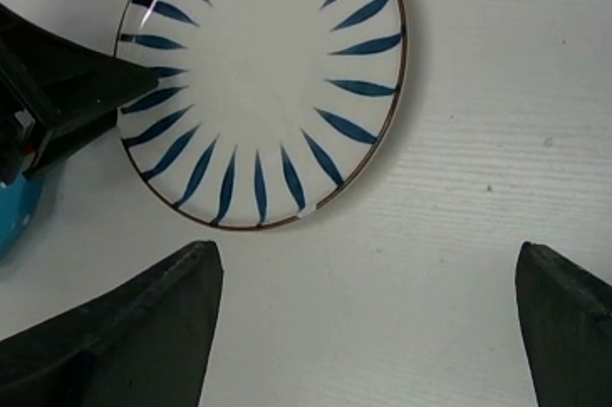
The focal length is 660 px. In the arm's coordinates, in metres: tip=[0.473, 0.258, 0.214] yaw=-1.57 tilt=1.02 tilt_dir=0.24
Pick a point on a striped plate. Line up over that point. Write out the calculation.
Striped plate: at (264, 17)
Spot straight below the gripper: (521, 243)
Error right in the picture ≈ -0.147 m
Error up in the picture ≈ 0.137 m
Picture right, in the arm's axes = (cos(yaw), sin(yaw)) = (cos(-1.57), sin(-1.57)) = (0.001, -1.000)
Picture up, in the arm's axes = (-sin(yaw), cos(yaw)) = (1.000, 0.001)
Move = error right * picture right + error up * picture up = -0.147 * (0.001, -1.000) + 0.137 * (1.000, 0.001) = (0.137, 0.147) m
Target = tip + move = (0.473, 0.258) + (0.137, 0.147) = (0.610, 0.405) m
Distance to move = sqrt(0.137^2 + 0.147^2) = 0.201 m
Lined up to begin with (within 0.02 m)? 0.201 >= 0.02, so no
